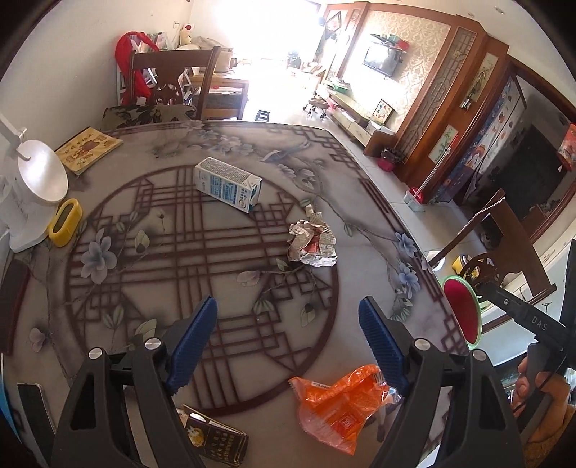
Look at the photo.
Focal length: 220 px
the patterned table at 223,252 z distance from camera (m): 0.31
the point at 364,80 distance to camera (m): 2.64
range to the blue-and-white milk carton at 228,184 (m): 0.33
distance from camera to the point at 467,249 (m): 1.99
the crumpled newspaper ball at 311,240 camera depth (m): 0.30
